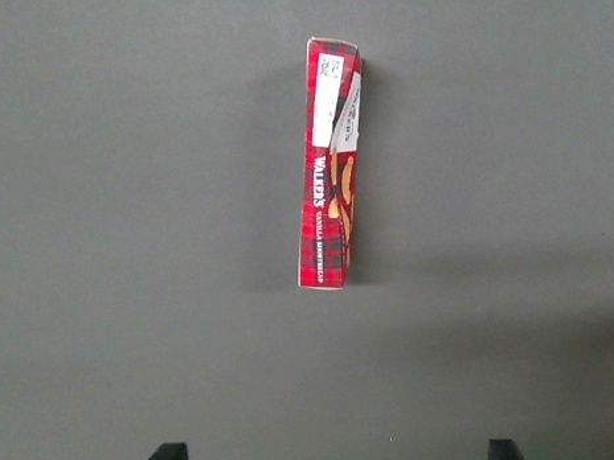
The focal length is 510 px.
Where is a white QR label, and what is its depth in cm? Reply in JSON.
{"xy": [330, 69], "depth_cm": 42.0}
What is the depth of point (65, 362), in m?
0.62
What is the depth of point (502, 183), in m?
0.54
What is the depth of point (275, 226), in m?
0.56
